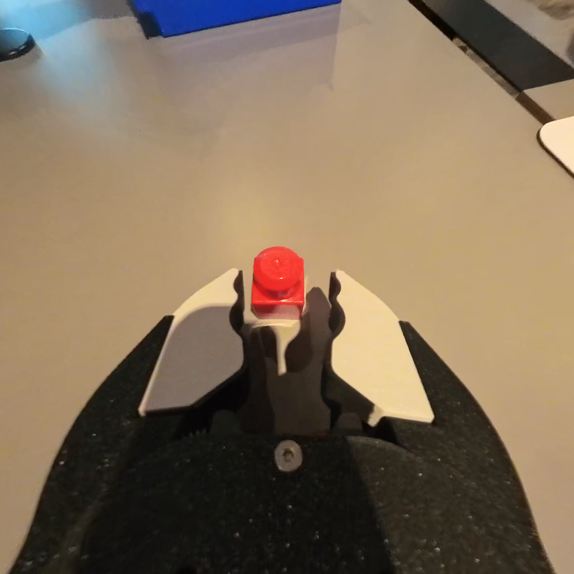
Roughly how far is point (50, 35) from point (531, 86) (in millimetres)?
601

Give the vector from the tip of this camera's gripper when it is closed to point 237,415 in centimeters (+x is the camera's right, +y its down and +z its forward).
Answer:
(-3.0, 9.2, 0.8)

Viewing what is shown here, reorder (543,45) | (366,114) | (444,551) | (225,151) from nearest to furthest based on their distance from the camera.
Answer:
(444,551) < (225,151) < (366,114) < (543,45)

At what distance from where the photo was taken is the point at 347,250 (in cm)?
19.9

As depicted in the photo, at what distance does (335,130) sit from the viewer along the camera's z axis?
252 millimetres

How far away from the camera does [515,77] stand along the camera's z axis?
0.962ft

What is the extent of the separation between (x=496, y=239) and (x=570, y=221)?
7.5cm

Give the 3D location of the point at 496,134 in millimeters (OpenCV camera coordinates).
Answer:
(221, -162, 255)

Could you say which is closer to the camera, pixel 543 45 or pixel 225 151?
pixel 225 151

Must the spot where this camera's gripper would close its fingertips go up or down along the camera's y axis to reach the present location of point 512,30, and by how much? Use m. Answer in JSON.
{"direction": "up", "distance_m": 0.347}

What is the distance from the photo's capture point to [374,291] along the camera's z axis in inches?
7.30

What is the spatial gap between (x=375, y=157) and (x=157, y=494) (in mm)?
279

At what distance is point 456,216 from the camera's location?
21.3 centimetres

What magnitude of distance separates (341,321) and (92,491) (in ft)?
0.252

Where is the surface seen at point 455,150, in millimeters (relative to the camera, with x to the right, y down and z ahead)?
(171, -139, 245)

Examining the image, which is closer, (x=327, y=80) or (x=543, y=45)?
(x=327, y=80)

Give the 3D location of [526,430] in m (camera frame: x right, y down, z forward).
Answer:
(0.150, 0.090, 0.152)

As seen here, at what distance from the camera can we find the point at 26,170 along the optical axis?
22.3 cm

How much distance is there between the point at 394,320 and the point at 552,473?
0.537ft

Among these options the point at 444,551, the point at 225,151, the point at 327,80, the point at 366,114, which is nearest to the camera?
the point at 444,551

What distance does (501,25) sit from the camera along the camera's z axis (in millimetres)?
340

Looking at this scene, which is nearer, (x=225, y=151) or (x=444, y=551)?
(x=444, y=551)

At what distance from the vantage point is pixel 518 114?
0.267 meters

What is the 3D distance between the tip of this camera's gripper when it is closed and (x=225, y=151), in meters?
0.166

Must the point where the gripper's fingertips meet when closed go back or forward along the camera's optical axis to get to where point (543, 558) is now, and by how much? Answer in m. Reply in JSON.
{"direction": "back", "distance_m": 0.103}

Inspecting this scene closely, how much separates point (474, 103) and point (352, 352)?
0.358 meters

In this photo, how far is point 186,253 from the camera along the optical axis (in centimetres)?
19.4
